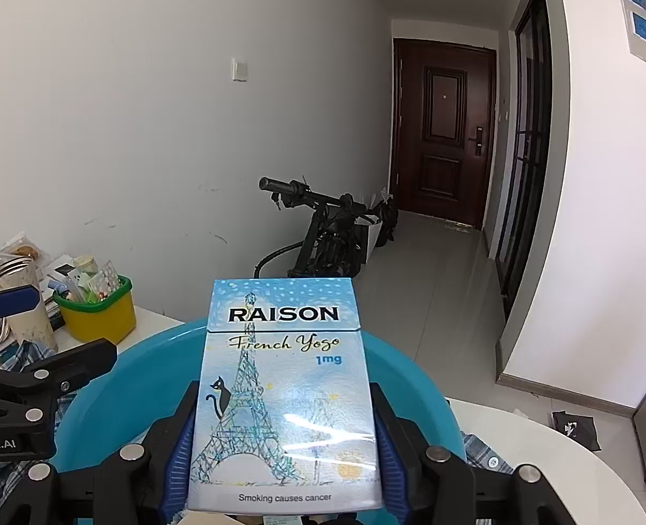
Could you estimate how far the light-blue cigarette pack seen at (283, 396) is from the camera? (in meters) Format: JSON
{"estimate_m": 0.09}
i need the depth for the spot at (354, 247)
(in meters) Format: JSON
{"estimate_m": 2.14}
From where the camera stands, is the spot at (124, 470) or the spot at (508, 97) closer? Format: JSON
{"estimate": "spot at (124, 470)"}
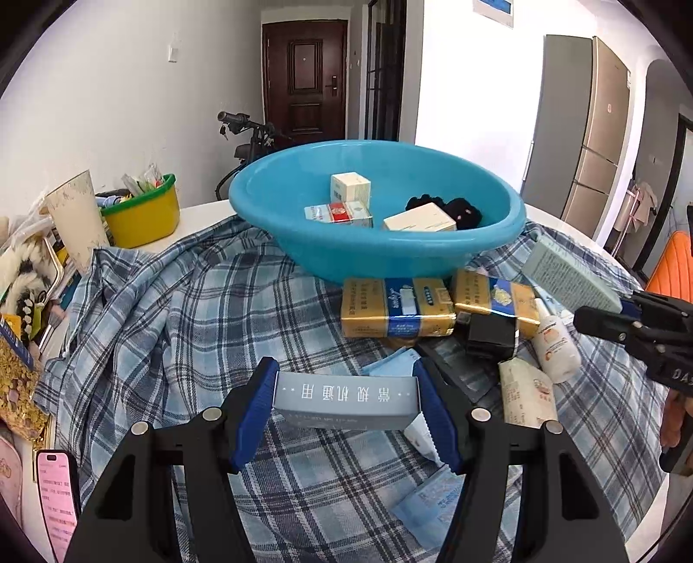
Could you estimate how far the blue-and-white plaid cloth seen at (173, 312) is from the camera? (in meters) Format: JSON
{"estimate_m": 0.21}
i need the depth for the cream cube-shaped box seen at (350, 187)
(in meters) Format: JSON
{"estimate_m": 0.36}
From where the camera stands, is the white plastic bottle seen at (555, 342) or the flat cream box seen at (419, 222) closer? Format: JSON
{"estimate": "white plastic bottle"}
